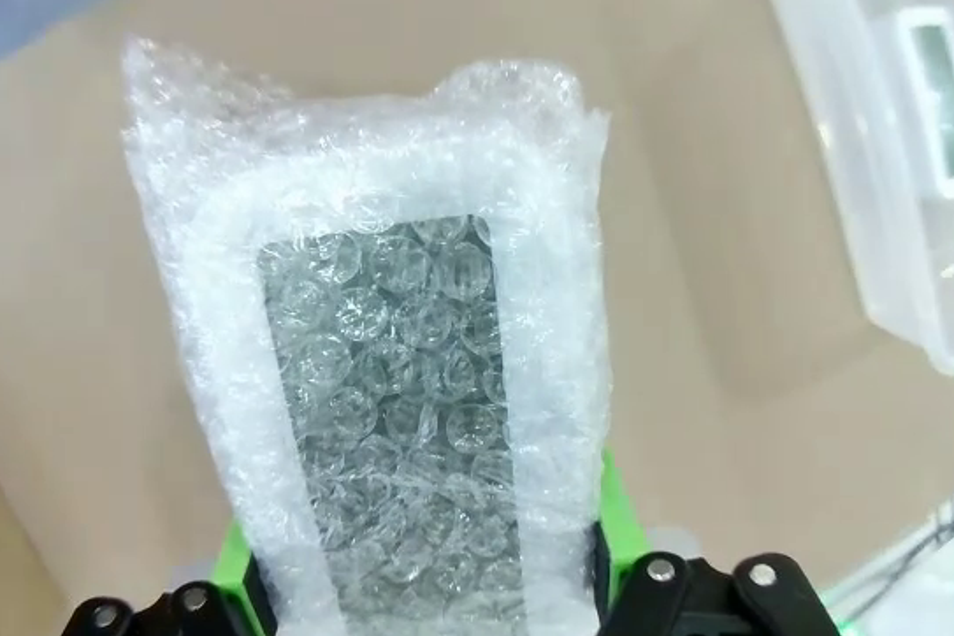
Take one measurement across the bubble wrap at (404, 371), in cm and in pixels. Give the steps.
Actual size ≈ 7.5 cm
Opposite edges: (186, 375), (609, 369)
Size in the image = sqrt((609 - 186)^2 + (375 - 369)^2) = 423 px
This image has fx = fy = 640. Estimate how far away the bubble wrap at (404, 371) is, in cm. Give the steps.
Distance from the camera = focal length * actual size / size in the image = 640 * 7.5 / 423 = 11.3 cm
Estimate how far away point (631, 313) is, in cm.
38.1
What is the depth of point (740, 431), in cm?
39.4
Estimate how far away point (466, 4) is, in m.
0.353
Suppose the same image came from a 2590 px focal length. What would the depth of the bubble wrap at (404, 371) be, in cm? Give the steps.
Distance from the camera = focal length * actual size / size in the image = 2590 * 7.5 / 423 = 45.9 cm
